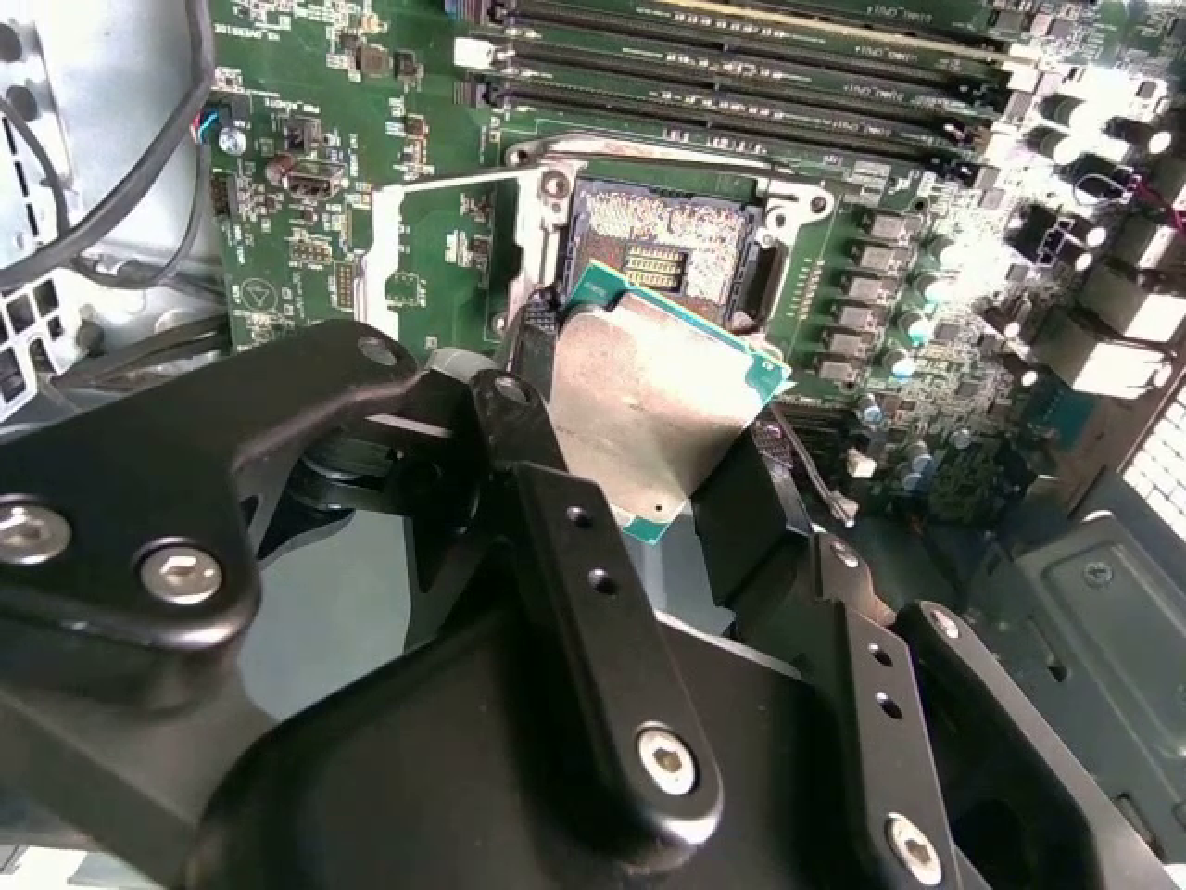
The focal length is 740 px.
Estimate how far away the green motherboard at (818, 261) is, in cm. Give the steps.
Real span ≈ 30.1 cm
Edge pixels: (225, 261), (1170, 261)
Span in the image = 1170 - 225 = 945 px
Depth = focal length * real span / span in the image = 740 * 30.1 / 945 = 23.6 cm
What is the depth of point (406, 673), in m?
0.069
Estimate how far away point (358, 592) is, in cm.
22.9
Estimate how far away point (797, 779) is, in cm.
7.7
